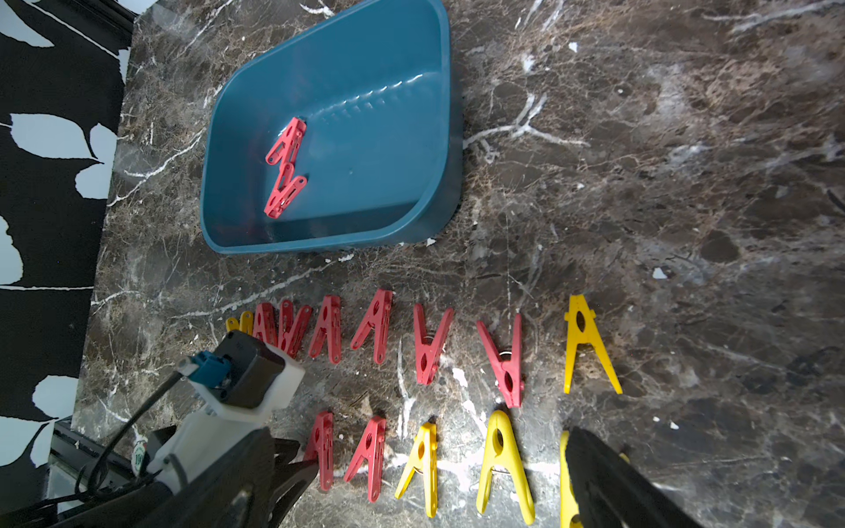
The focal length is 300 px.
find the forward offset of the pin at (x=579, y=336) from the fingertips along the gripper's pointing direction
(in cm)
8.1 centimetres
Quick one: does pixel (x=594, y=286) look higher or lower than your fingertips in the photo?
higher
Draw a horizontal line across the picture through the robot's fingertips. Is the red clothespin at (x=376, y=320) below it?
no
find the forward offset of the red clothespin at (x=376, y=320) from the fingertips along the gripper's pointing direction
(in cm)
13.6 centimetres
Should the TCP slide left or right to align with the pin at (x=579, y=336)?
right
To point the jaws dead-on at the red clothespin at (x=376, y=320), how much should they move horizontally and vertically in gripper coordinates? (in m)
0.035 metres left / 0.053 metres down
